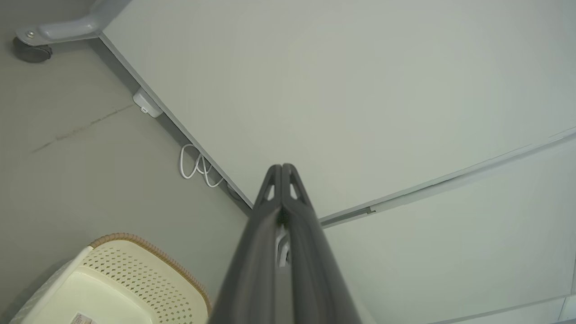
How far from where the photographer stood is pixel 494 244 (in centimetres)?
96.6

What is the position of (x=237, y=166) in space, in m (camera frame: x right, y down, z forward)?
(-0.183, 0.014, 0.811)

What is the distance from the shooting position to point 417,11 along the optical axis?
1.704ft

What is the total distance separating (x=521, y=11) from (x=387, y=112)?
0.398 m

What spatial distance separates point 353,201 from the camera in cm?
88.2

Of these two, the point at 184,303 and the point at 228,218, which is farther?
the point at 228,218

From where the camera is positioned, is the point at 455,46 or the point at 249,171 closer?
the point at 455,46

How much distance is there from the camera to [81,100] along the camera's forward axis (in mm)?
539

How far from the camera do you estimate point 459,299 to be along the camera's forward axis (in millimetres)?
1236

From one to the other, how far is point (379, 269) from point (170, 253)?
98.0 centimetres

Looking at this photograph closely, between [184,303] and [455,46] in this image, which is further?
[455,46]

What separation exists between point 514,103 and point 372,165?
17.81 inches

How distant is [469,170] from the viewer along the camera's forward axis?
0.763 m

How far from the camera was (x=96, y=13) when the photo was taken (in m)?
0.534

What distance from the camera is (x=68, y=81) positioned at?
0.525 metres

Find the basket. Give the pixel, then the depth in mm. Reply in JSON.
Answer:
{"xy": [135, 270], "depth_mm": 432}

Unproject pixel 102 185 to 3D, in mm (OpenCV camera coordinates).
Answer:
(-440, 56, 512)

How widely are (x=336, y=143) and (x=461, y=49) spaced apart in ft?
1.379
